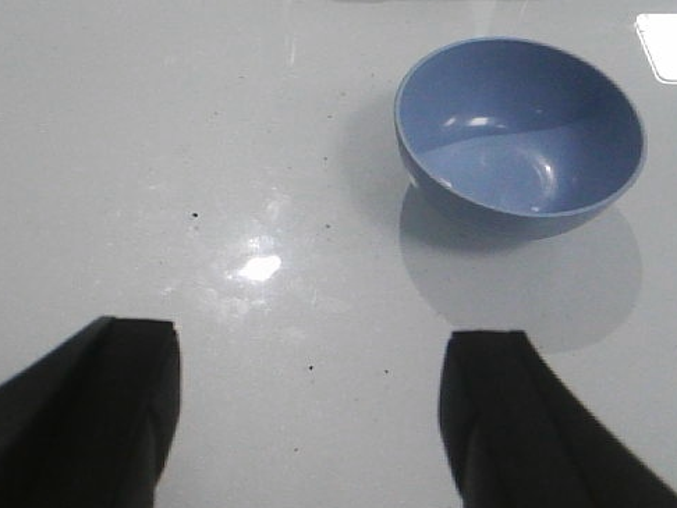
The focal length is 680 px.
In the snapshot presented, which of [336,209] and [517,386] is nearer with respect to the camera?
[517,386]

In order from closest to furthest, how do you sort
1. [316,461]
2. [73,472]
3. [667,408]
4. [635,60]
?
[73,472] < [316,461] < [667,408] < [635,60]

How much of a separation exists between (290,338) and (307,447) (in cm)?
5.6

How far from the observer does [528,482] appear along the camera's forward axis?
8.1cm

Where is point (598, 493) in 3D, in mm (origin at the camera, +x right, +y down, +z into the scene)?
(29, 27, 79)

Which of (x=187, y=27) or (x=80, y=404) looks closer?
(x=80, y=404)

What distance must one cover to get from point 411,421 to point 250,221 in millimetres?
144

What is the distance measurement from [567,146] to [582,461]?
36.2cm

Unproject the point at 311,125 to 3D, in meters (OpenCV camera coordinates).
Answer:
(-0.018, -0.083, 0.439)

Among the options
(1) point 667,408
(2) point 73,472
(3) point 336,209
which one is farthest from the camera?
(3) point 336,209

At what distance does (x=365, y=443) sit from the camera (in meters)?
0.33

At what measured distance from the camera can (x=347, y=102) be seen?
452 mm

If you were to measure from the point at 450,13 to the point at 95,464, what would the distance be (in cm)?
48.5

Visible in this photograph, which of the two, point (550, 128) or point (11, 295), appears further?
point (550, 128)

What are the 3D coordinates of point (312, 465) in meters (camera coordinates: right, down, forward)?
(-0.012, 0.098, 0.323)

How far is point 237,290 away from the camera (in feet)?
1.22

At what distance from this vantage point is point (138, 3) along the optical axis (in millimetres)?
501

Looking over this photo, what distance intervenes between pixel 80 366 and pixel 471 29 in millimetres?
461

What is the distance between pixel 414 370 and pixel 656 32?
1.084ft

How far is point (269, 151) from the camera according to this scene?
426mm

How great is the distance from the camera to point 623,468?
0.08m

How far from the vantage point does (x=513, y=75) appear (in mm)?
421

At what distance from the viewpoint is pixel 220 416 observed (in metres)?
0.33
